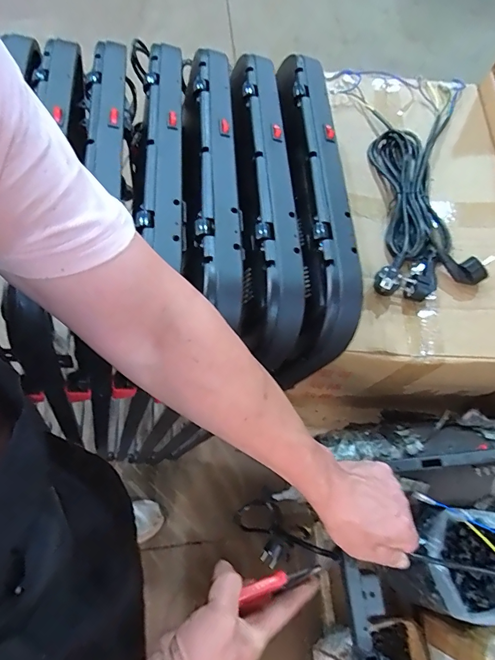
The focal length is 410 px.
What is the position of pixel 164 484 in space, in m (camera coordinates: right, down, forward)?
(-0.263, 0.490, 1.296)

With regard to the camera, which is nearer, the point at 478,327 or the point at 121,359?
the point at 121,359

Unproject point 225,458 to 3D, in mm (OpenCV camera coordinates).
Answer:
(-69, 409, 1299)

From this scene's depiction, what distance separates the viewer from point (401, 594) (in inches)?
24.49

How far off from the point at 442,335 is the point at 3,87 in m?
0.522

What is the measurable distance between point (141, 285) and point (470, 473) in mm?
483

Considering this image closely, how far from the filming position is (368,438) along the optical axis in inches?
21.68

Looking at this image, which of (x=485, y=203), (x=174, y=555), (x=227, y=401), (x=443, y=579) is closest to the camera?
(x=227, y=401)

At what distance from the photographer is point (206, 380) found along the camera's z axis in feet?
1.152

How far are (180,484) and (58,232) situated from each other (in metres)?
1.176

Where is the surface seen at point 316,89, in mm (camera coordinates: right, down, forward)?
(95, -329, 559)

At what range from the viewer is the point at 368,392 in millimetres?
647

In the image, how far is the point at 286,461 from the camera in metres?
0.404

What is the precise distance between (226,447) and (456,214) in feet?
3.115

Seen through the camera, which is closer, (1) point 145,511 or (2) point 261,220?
(2) point 261,220

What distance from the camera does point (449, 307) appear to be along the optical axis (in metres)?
0.569

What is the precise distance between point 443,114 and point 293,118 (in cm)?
32.4

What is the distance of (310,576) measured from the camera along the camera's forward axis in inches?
17.94

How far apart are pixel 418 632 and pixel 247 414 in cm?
48.7

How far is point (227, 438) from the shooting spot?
0.394m

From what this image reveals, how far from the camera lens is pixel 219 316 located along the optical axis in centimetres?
37.1

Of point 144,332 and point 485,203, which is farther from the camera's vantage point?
point 485,203

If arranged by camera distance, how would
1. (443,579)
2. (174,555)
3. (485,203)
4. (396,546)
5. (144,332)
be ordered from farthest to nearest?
1. (174,555)
2. (485,203)
3. (443,579)
4. (396,546)
5. (144,332)
